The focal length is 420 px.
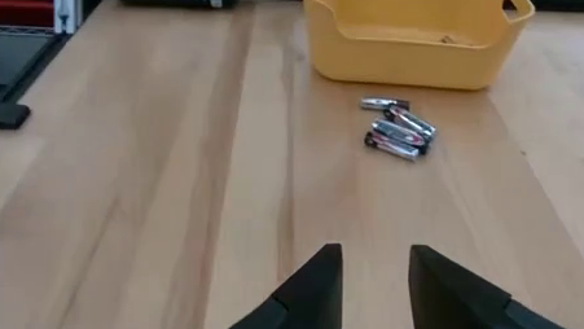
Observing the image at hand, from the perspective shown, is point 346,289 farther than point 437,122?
No

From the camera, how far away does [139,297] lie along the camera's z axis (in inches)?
9.23

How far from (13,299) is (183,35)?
1.027 feet

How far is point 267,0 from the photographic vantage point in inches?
21.39

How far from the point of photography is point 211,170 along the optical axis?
1.019 feet

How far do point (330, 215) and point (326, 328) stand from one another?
0.679ft

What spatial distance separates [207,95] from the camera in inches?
15.05

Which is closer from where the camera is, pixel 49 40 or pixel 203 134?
pixel 203 134

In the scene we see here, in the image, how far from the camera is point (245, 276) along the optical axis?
0.243 meters

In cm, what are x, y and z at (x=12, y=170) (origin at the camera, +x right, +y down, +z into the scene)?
(-19.2, 0.5, 31.1)

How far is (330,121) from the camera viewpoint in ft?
1.165

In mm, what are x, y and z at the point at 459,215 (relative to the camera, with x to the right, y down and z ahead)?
(114, 35, 274)

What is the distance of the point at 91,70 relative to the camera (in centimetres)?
41.2

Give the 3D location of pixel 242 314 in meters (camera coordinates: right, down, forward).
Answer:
(-0.026, 0.080, 0.225)

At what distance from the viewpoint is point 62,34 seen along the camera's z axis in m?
0.465

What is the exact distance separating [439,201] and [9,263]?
26.7 centimetres

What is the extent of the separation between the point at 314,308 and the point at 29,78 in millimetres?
416

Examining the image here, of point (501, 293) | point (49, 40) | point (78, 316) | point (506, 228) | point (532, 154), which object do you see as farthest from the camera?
point (49, 40)

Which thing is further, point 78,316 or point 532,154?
point 532,154

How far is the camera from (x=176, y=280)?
0.795 feet

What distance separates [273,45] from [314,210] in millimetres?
234

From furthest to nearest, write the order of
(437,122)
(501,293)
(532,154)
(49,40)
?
(49,40)
(437,122)
(532,154)
(501,293)

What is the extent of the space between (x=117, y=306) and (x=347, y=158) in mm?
180
